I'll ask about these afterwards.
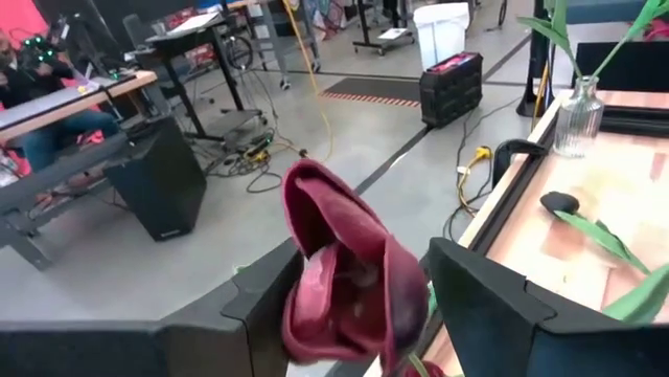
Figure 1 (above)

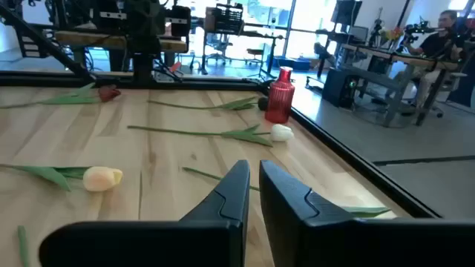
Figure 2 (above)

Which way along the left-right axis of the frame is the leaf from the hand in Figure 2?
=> Left
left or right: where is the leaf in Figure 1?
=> Right
